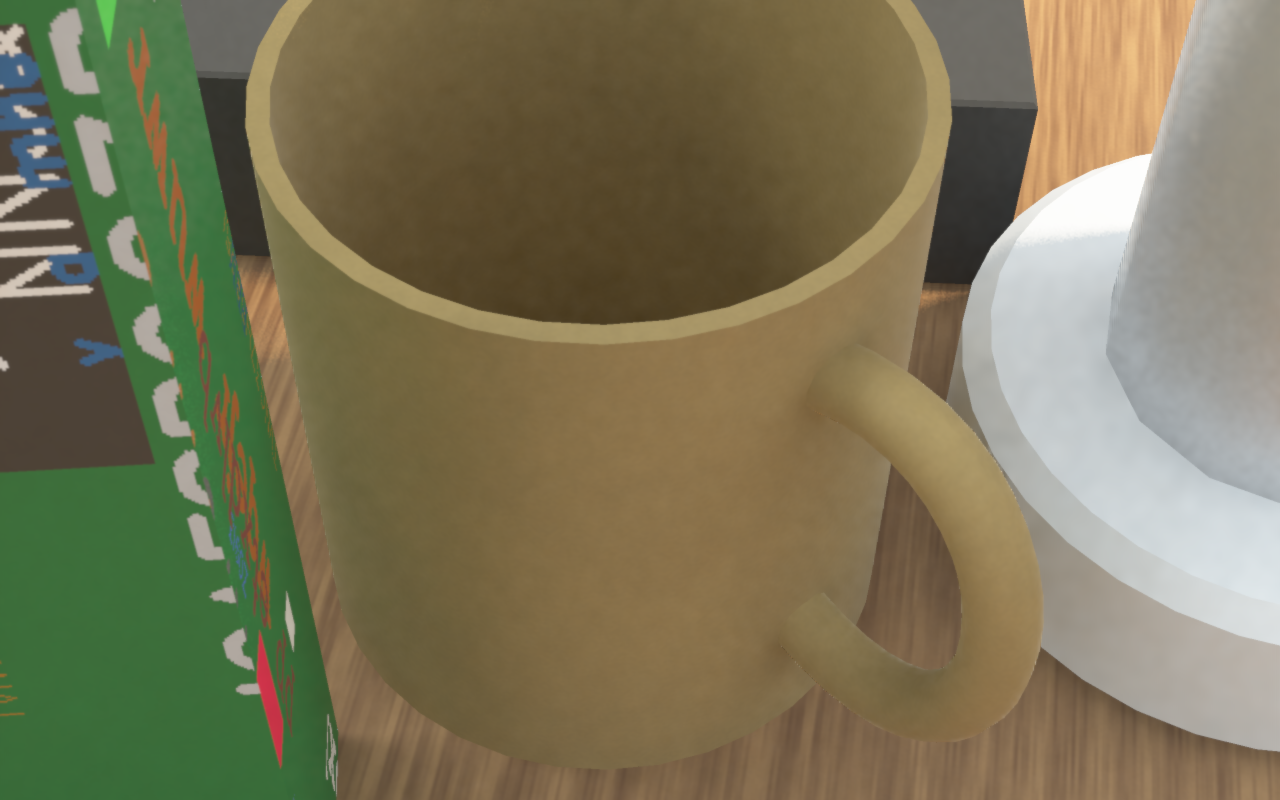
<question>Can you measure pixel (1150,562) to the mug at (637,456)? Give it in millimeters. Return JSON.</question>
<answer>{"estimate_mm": 86}</answer>
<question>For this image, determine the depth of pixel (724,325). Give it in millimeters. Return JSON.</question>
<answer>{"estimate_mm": 218}</answer>
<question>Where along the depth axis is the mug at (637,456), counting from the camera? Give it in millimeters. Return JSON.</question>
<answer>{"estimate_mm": 233}</answer>
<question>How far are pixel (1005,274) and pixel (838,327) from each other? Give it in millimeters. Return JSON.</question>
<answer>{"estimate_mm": 88}</answer>
